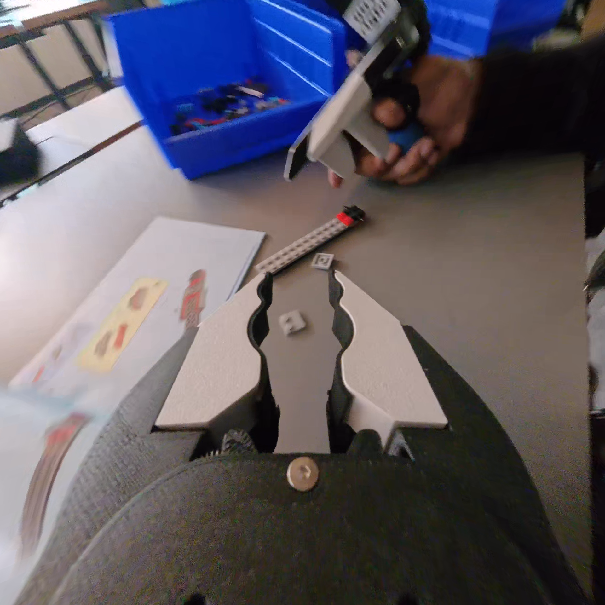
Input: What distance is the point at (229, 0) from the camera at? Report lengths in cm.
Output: 39.1 centimetres.
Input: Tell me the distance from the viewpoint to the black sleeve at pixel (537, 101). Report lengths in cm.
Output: 24.8 centimetres.
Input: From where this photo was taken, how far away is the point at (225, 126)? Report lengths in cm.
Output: 26.9 centimetres.
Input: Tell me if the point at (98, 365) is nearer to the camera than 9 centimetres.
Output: No.
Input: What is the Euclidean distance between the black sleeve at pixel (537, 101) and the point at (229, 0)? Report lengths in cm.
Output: 45.7 centimetres.
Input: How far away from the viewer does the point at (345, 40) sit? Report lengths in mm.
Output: 269 millimetres.
